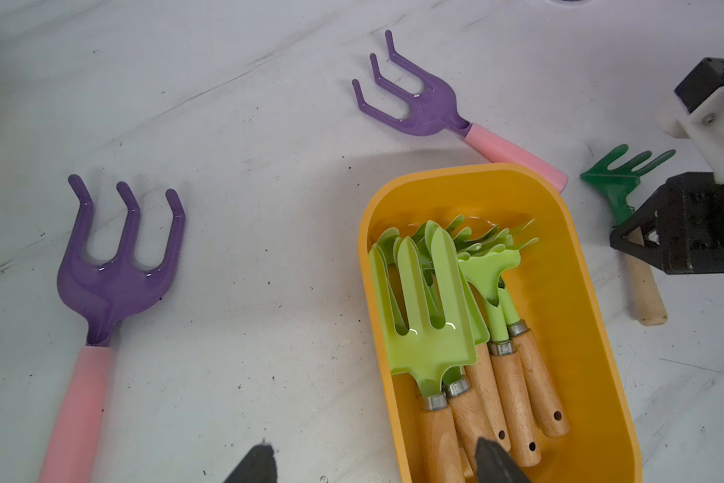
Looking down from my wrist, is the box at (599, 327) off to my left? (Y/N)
N.
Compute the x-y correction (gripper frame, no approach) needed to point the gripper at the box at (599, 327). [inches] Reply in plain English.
To center the box at (599, 327) on the tool axis, the gripper moves 6.4 inches to the right and 2.0 inches down.
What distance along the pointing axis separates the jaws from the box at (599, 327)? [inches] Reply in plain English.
Moving straight along its axis, the tool tip reaches the level of the box at (599, 327) after 4.9 inches.
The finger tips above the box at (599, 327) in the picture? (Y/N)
N.
